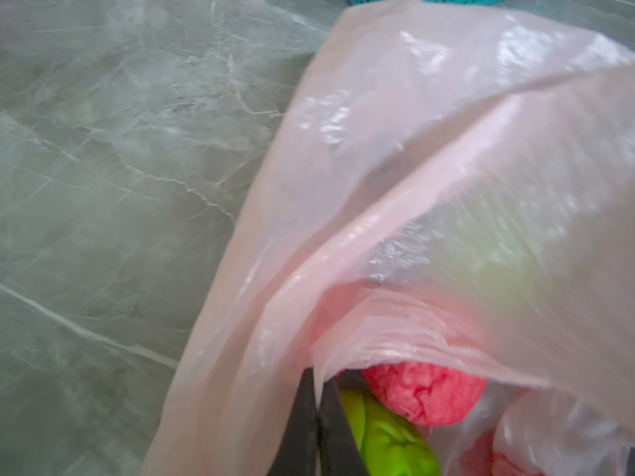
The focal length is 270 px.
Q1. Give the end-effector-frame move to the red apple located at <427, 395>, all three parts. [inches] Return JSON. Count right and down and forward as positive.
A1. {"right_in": 2.3, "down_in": 1.8, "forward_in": 1.1}

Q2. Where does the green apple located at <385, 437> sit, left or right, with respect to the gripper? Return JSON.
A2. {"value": "right"}

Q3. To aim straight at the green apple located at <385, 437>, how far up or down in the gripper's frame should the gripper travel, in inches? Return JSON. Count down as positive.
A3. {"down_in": 2.2}

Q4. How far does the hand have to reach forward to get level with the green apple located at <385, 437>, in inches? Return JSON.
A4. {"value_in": 0.5}

